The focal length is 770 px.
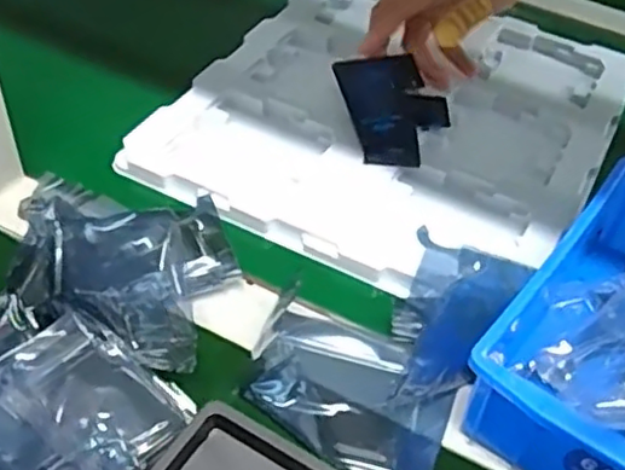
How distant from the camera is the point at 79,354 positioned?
1.243 feet

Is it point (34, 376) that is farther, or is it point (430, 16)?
point (430, 16)

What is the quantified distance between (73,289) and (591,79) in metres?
0.429

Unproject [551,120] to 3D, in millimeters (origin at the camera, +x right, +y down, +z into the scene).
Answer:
(173, -83, 556)

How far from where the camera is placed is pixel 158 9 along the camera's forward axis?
708mm

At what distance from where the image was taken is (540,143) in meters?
0.542

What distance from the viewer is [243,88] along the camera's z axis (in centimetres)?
56.1

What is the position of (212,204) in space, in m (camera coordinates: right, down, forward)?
(-0.062, -0.018, 0.475)

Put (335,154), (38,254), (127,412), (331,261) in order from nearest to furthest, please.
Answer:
1. (127,412)
2. (38,254)
3. (331,261)
4. (335,154)

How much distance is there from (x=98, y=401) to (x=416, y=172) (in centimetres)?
25.5

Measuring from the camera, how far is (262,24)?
24.36 inches

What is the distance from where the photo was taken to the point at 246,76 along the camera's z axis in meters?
0.571

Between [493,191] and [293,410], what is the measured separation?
211 mm

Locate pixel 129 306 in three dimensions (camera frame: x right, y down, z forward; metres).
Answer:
(-0.095, 0.037, 0.400)

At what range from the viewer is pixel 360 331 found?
1.373ft

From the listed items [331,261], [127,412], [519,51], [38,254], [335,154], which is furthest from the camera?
[519,51]

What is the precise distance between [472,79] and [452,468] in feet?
1.049

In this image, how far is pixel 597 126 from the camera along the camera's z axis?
55.6 centimetres

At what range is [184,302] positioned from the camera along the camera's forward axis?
1.380 feet

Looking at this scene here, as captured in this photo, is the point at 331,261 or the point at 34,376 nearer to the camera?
the point at 34,376

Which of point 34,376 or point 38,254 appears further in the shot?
point 38,254

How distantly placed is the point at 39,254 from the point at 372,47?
0.278m

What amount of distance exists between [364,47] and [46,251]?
10.67 inches
